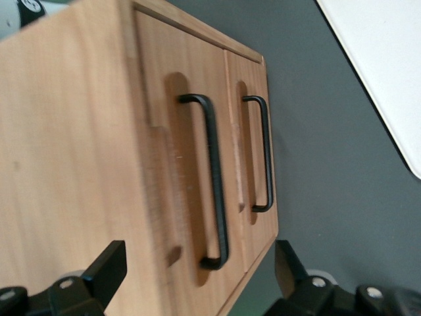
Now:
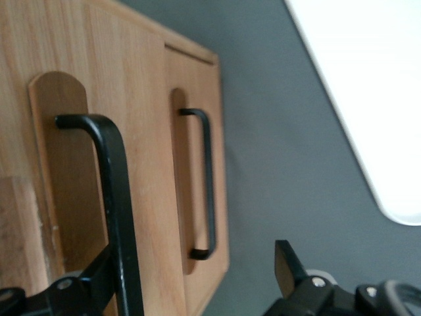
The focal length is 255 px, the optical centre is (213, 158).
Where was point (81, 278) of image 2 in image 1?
on the gripper
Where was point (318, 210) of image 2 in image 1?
[357, 179]
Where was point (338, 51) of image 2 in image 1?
[368, 42]
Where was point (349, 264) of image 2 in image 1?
[388, 226]
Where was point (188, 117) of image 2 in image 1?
[248, 103]
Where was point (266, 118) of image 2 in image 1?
[307, 104]
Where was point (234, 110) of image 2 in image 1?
[279, 99]
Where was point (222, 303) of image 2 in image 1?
[273, 268]
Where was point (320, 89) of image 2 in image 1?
[353, 76]
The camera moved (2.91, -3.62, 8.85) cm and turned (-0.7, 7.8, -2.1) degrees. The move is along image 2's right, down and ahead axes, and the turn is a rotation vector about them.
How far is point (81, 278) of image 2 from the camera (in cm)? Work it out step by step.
Same point in image 1: it moves with the camera, so can't triangulate
Estimated depth ≈ 10.4 cm
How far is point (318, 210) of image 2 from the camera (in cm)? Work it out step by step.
Same point in image 1: (357, 179)
Lens distortion: small
Corrected for the turn = (357, 179) rotated by (0.7, -7.8, 2.1) degrees = (313, 179)
Shift in y = 179 - 210 = -31 px
Pixels from centre = 179 - 158 = 21 px
Depth = (focal length × move down - pixels from centre × move ahead) / shift = (255 × (-3.62) - 21 × 8.85) / (-31) = (-923.1 - 185.85) / (-31) = -1108.95 / (-31) = 35.8 cm
